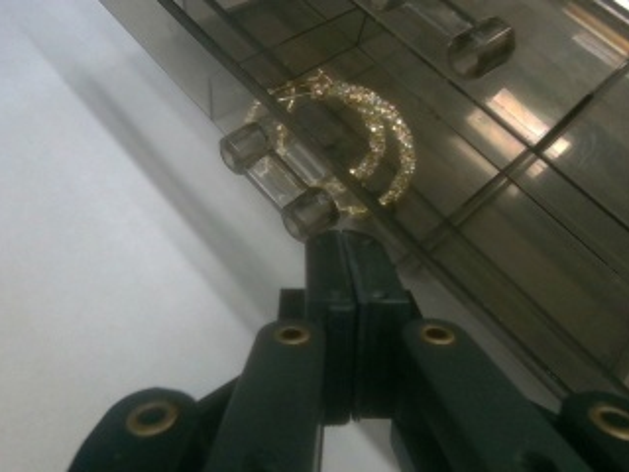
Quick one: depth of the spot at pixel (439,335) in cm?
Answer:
7.1
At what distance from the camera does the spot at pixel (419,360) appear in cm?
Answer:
6.3
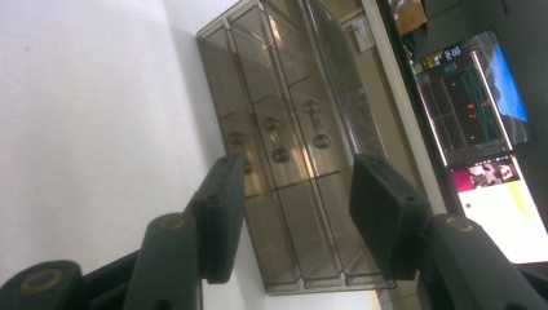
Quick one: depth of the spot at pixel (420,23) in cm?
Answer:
147.2
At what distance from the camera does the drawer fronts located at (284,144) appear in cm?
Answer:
21.5
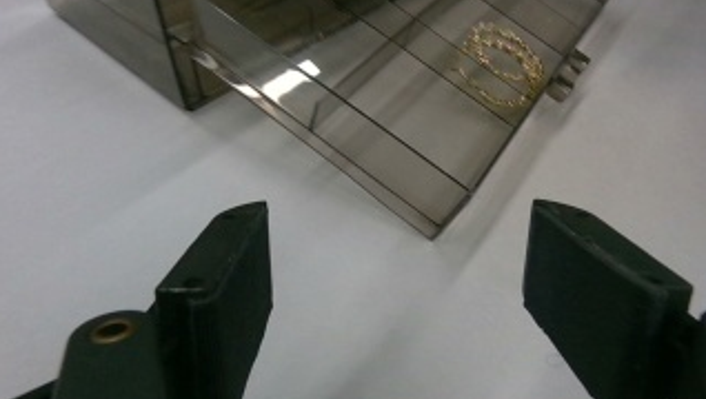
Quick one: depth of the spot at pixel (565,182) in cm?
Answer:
20.5
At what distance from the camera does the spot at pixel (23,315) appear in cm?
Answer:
16.0
